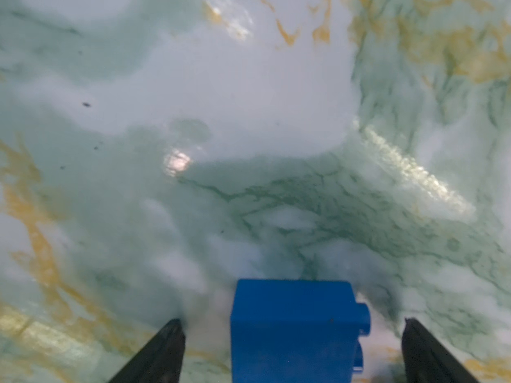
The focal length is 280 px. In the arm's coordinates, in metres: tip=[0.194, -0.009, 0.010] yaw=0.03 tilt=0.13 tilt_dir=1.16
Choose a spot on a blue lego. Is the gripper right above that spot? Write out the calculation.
Blue lego: at (292, 339)
Where the gripper would land: (287, 335)
Gap right in the picture ≈ 0.001 m
Gap up in the picture ≈ 0.009 m
Picture right, in the arm's axes = (cos(yaw), sin(yaw)) = (cos(0.03), sin(0.03)) = (1.000, 0.030)
Picture up, in the arm's axes = (-sin(yaw), cos(yaw)) = (-0.030, 1.000)
Move = gap right × picture right + gap up × picture up = 0.001 × (1.000, 0.030) + 0.009 × (-0.030, 1.000) = (0.001, 0.009) m
New position = tip + move = (0.194, -0.009) + (0.001, 0.009) = (0.195, 0.000) m
Distance to move = √(0.001² + 0.009²) = 0.009 m
Lined up (within 0.02 m)? 0.009 < 0.02, so yes
